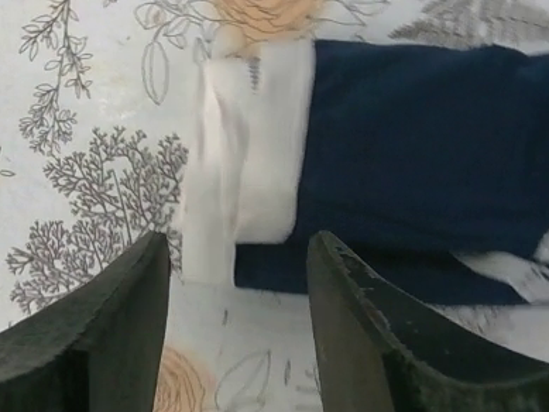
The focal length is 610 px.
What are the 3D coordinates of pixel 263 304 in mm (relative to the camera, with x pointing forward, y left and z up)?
(210, 4, -33)

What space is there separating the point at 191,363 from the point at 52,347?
134mm

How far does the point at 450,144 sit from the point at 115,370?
0.13 m

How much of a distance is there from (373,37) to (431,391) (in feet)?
0.55

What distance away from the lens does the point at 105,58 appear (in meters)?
0.20

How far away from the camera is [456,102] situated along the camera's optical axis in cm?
18.8

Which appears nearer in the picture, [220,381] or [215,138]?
[215,138]

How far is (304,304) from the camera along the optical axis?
21.2 cm

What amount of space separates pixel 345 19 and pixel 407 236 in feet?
0.25

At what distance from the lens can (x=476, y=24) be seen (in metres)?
0.21

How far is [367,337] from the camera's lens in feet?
0.28

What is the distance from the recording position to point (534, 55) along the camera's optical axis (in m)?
0.20

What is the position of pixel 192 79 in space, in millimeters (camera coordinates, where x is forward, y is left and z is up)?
(202, 28, 43)

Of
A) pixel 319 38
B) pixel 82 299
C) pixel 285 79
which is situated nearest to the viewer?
pixel 82 299

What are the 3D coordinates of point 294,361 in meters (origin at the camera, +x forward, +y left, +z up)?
(0.213, -0.006, -0.053)

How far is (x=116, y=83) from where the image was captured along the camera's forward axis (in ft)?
0.65

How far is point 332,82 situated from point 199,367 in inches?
4.13

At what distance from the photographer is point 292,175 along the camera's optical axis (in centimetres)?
18.3

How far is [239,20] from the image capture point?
0.20 metres

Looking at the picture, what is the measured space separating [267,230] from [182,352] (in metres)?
0.06

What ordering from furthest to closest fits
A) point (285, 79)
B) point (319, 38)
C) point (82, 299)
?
point (319, 38), point (285, 79), point (82, 299)

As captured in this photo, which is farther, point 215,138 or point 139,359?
point 215,138

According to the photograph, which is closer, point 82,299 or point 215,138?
point 82,299
